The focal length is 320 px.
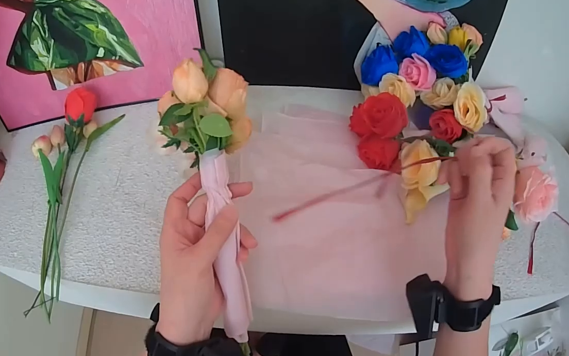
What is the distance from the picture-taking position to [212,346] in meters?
0.254

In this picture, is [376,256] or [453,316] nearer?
[453,316]

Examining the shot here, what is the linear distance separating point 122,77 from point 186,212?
12.26 inches

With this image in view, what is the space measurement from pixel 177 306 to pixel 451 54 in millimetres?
464

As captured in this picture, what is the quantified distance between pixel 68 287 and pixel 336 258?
0.724 meters

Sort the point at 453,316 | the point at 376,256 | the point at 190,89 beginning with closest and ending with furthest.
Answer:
the point at 190,89
the point at 453,316
the point at 376,256

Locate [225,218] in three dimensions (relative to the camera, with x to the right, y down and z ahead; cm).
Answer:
(-5.2, 3.6, 27.5)

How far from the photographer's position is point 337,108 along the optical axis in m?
0.519

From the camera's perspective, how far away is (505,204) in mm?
234

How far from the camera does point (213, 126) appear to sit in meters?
0.265

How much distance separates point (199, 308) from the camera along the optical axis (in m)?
0.246

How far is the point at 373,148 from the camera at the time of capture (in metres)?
0.423

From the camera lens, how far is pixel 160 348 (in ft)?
0.782

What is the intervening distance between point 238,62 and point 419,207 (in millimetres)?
340

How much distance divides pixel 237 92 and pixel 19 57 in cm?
42.9

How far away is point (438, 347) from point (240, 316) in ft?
0.747

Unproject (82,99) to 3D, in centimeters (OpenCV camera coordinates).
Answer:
(-30.7, -13.2, 41.1)

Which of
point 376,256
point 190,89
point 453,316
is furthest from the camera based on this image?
point 376,256

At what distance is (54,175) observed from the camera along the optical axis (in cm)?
38.6

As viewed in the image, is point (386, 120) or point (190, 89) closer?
point (190, 89)

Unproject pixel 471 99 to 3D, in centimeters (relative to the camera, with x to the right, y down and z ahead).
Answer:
(28.3, -12.1, 40.4)

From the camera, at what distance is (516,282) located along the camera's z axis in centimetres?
36.6
